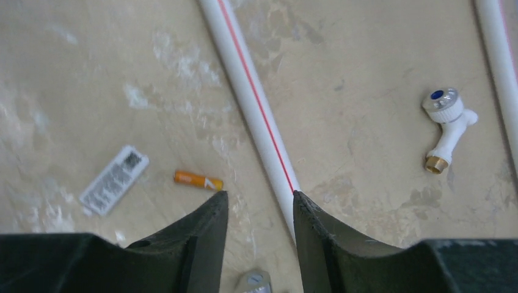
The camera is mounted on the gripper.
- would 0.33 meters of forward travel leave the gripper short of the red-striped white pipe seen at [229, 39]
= No
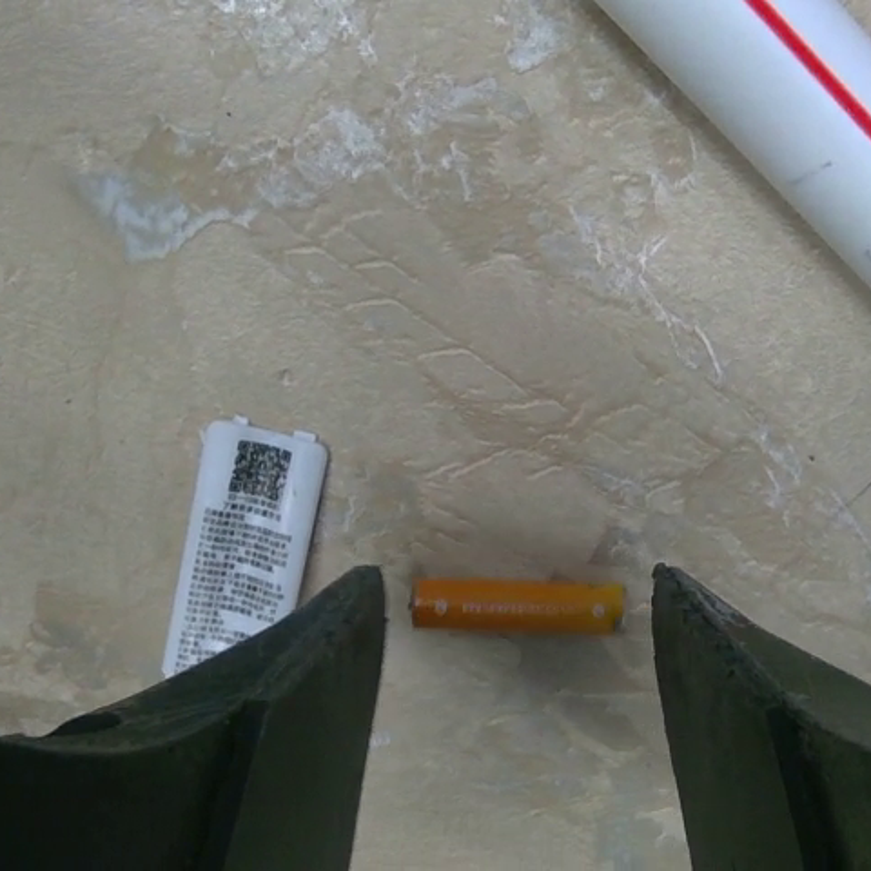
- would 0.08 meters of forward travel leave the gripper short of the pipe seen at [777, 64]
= No
